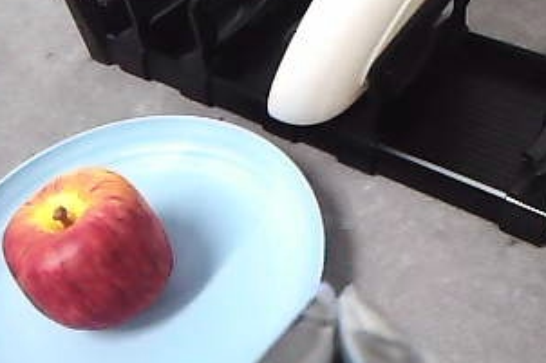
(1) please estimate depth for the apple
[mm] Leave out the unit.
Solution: 352
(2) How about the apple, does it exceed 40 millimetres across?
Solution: yep
